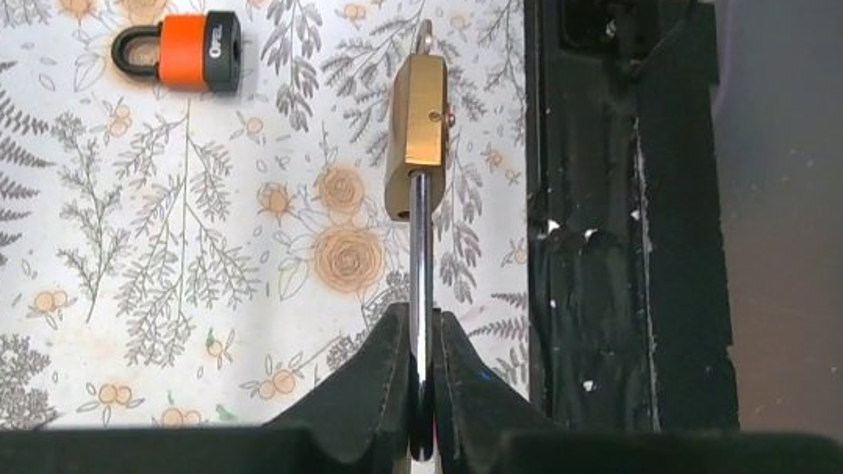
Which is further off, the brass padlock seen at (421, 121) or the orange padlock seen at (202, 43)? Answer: orange padlock
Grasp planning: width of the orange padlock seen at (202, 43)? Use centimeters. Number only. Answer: 4.2
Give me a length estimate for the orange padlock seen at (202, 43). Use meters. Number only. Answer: 0.074
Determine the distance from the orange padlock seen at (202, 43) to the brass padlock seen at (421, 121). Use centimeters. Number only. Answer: 27.5
